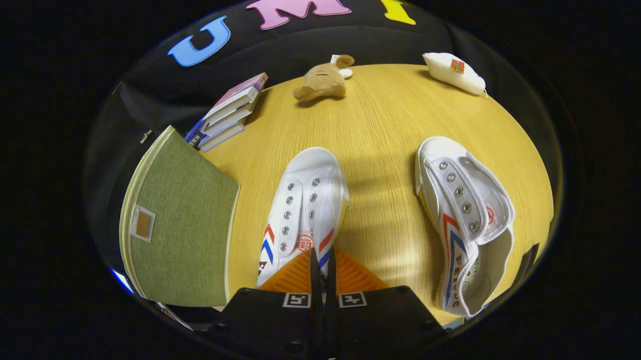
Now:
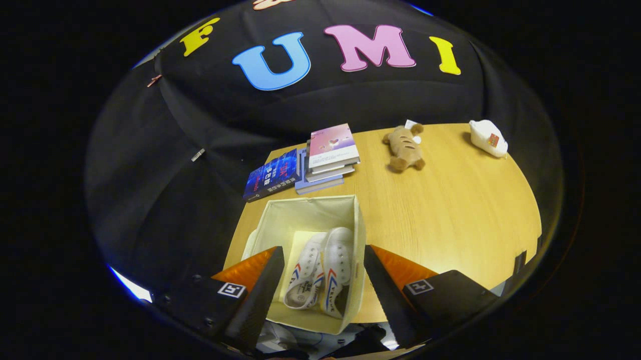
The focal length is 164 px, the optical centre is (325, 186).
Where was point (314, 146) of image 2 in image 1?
[221, 100]
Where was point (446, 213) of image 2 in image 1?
[370, 149]
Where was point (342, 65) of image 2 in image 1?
[261, 26]
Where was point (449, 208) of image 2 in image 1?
[379, 142]
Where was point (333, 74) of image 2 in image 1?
[253, 35]
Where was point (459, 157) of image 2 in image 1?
[408, 86]
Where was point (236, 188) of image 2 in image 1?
hidden
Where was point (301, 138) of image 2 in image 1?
hidden
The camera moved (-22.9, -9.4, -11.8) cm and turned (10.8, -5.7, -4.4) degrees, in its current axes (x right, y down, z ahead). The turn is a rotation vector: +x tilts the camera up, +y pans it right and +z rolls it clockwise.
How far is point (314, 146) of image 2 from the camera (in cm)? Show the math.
Same point in image 1: (221, 100)
Lens distortion: too large to triangulate
Estimated depth ≈ 57.8 cm
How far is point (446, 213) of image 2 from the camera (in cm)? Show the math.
Same point in image 1: (370, 149)
Lens distortion: too large to triangulate
Estimated depth ≈ 34.3 cm
